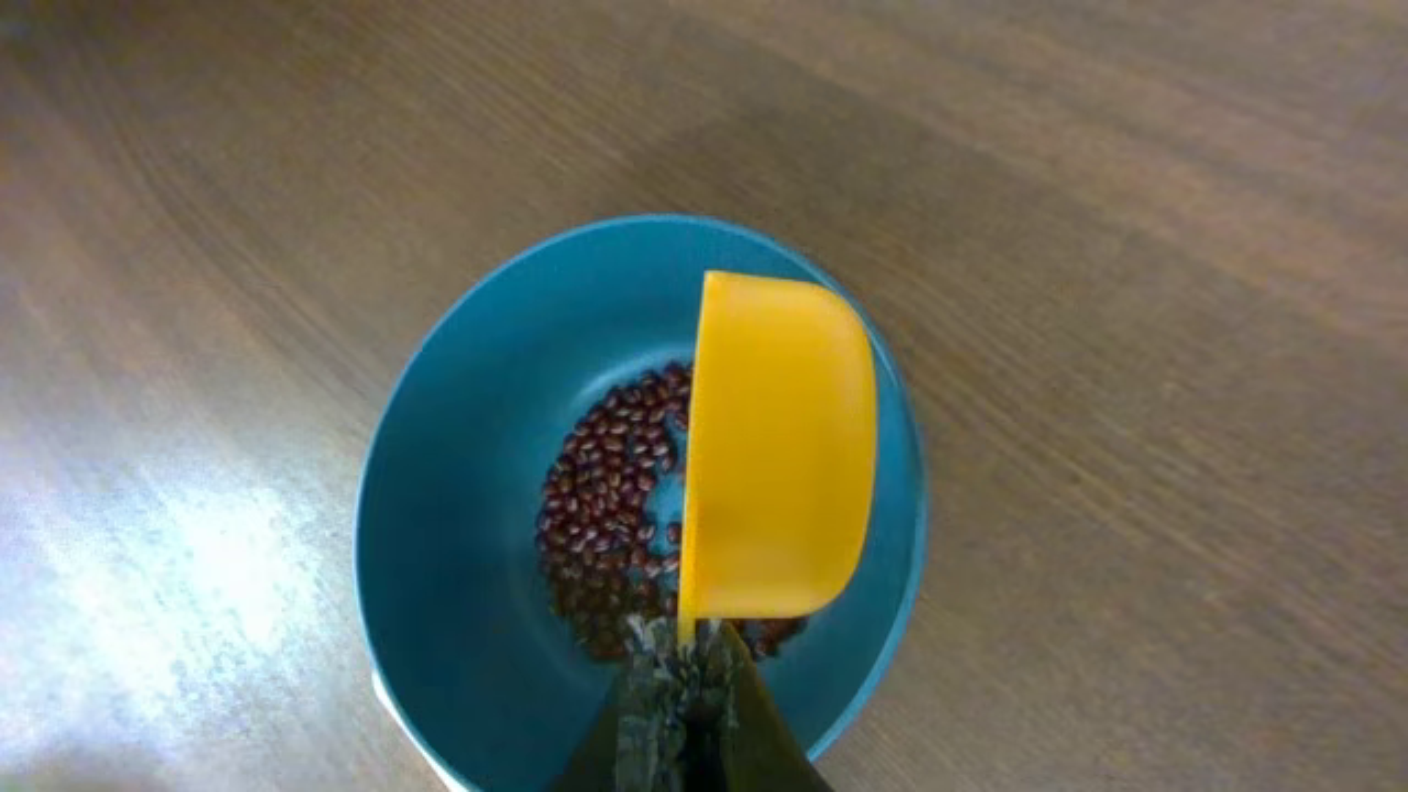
1. I need the length of the yellow scoop. Use centimeters. Roughly is fine.
5
